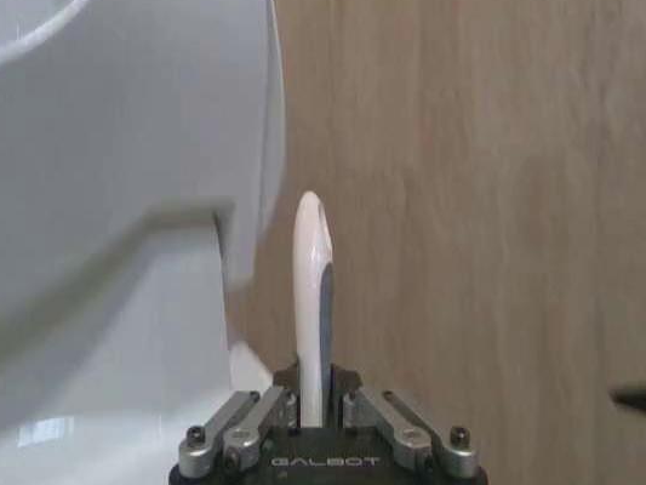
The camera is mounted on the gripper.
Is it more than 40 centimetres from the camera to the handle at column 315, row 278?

no

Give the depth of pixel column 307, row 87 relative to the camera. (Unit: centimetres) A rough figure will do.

59 centimetres

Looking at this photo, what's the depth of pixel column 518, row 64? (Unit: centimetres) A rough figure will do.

43 centimetres

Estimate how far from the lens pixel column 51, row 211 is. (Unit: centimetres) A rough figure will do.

16 centimetres

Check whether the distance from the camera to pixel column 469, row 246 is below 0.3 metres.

no

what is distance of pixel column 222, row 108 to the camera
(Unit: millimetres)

227 millimetres

